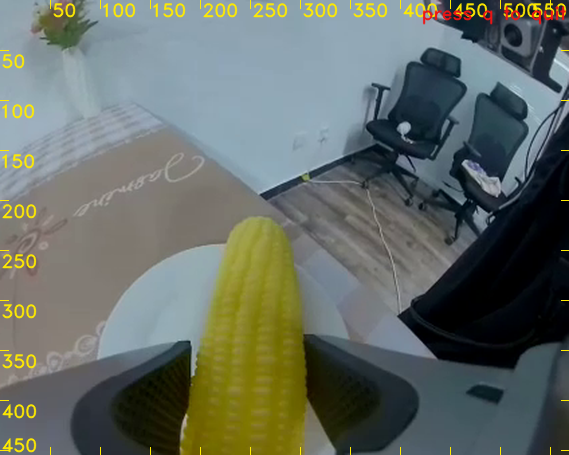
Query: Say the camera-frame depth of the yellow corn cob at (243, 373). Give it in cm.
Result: about 7.6 centimeters
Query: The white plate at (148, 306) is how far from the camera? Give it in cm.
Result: about 11.2 centimeters
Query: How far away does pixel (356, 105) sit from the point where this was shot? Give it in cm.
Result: about 143.8 centimeters
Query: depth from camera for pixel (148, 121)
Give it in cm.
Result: about 34.2 centimeters
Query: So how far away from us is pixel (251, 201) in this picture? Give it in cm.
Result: about 20.3 centimeters
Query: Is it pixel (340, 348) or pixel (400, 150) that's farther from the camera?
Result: pixel (400, 150)
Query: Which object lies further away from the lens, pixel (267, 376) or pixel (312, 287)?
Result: pixel (312, 287)
